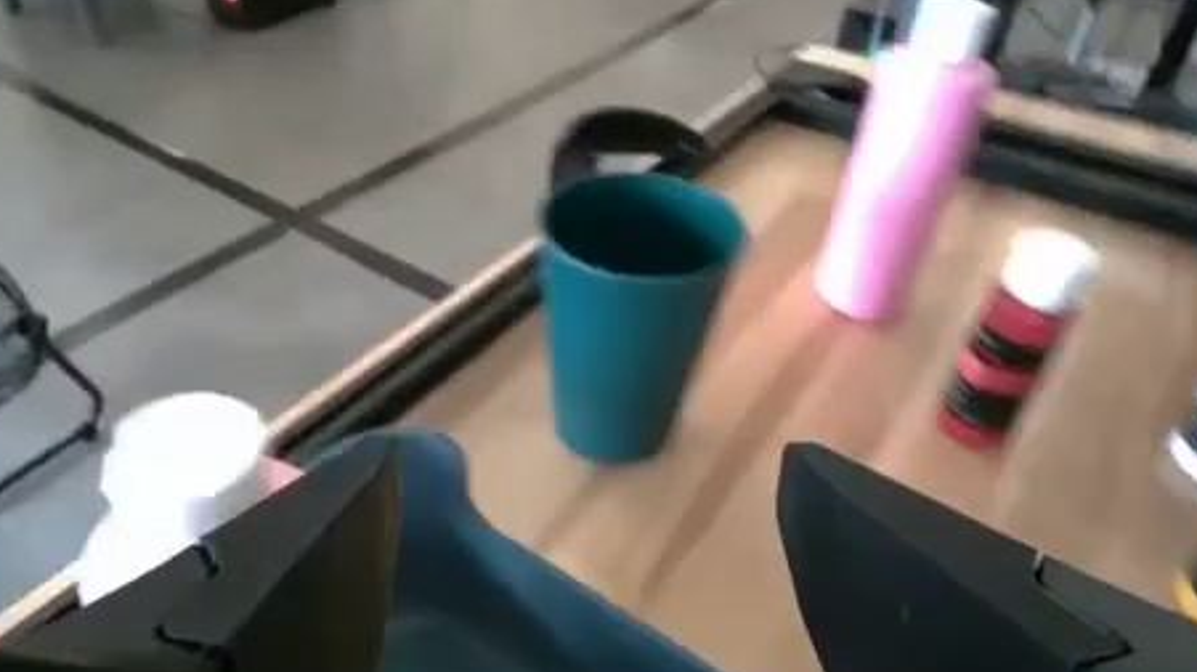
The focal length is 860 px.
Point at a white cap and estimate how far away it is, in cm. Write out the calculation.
Location: (951, 17)
Edge pixels: (914, 16), (987, 38)
Apparent span = √((987 - 914)² + (38 - 16)²) = 76 px
Actual span ≈ 3.3 cm
Distance = focal length × actual span / apparent span = 860 × 3.3 / 76 = 37.3 cm
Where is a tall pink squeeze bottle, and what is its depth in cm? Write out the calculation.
Location: (932, 75)
Edge pixels: (854, 138), (957, 173)
Apparent span = √((957 - 854)² + (173 - 138)²) = 109 px
Actual span ≈ 5.1 cm
Distance = focal length × actual span / apparent span = 860 × 5.1 / 109 = 40.2 cm
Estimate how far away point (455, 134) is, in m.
2.690
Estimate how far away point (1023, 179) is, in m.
0.592
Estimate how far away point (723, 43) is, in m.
3.375
